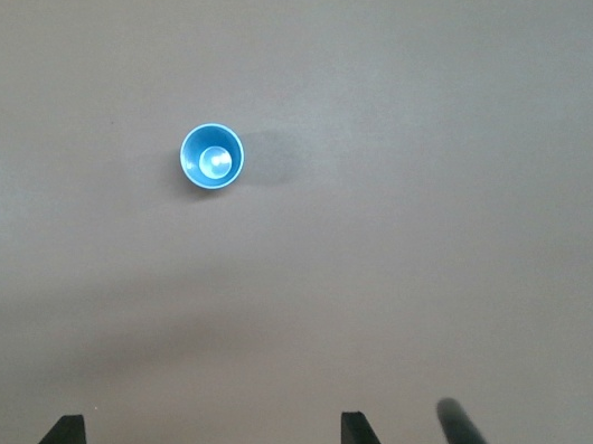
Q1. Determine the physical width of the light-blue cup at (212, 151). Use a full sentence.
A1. The width across the light-blue cup at (212, 151) works out to 84mm.

